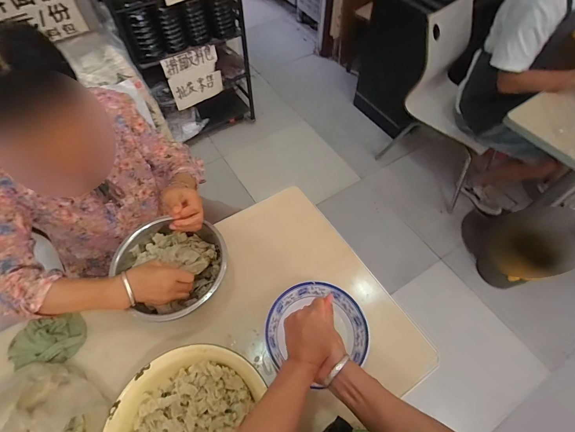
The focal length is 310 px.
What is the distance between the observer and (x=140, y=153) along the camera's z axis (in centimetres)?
83.4

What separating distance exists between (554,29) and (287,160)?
1442 millimetres

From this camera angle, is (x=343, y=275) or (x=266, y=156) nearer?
(x=343, y=275)

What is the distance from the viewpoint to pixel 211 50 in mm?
1552

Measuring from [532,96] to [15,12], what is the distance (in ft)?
5.54

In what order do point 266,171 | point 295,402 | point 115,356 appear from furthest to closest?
point 266,171 > point 115,356 > point 295,402

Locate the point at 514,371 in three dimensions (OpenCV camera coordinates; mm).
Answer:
(1074, 738, 1490)

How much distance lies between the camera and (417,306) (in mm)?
1801

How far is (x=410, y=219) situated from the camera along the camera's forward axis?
1.72 m

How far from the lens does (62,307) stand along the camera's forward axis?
0.57 m

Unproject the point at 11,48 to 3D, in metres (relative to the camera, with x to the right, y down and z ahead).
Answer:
(-0.424, -0.258, 0.484)

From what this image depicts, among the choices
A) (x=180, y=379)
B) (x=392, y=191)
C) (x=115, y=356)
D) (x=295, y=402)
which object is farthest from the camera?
(x=392, y=191)

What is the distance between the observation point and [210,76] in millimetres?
1622

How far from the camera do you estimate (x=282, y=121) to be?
2035mm

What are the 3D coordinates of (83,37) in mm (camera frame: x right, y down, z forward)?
(-808, -705, 1245)

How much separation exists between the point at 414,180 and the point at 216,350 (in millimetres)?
1486

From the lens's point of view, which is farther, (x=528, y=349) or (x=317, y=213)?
(x=528, y=349)

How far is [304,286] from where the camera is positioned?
0.66 m

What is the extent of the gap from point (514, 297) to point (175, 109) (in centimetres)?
196.6

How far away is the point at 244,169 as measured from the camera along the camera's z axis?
6.375 feet

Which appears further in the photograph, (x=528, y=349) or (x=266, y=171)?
(x=266, y=171)

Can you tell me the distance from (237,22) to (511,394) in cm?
226.2

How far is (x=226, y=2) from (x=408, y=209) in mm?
1344
